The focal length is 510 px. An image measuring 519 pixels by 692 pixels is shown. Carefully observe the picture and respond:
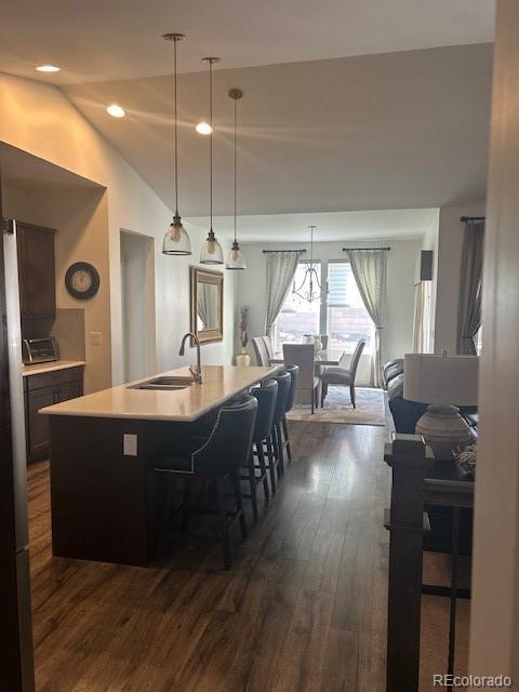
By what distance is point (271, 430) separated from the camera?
4266 mm

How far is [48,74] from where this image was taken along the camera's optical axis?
400 centimetres

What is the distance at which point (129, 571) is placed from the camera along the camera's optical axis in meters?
2.79

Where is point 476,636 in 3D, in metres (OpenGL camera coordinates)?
(0.43, -0.57, -1.00)

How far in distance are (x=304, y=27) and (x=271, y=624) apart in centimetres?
326

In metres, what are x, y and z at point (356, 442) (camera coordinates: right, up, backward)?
(1.07, -1.07, -5.59)

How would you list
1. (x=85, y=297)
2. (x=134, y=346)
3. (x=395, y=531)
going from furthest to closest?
1. (x=134, y=346)
2. (x=85, y=297)
3. (x=395, y=531)

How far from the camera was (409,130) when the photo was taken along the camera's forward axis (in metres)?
4.78

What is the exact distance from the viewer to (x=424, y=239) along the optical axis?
352 inches

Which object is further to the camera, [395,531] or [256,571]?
[256,571]

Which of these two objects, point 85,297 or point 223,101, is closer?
point 223,101

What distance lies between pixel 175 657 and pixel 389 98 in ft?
14.4

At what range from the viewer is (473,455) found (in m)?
2.58

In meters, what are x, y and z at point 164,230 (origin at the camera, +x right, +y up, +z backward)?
(-1.28, 1.55, -6.83)

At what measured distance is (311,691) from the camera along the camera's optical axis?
1924 mm

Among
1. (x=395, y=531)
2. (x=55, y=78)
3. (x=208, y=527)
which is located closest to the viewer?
(x=395, y=531)

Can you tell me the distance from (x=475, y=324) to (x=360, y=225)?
2.94 m

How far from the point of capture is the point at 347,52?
3.39 meters

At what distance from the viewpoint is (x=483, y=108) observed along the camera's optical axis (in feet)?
14.5

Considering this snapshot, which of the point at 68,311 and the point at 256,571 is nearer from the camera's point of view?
the point at 256,571

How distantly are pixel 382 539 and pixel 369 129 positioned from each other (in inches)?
145

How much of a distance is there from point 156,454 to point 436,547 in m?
1.78

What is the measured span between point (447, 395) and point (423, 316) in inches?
226
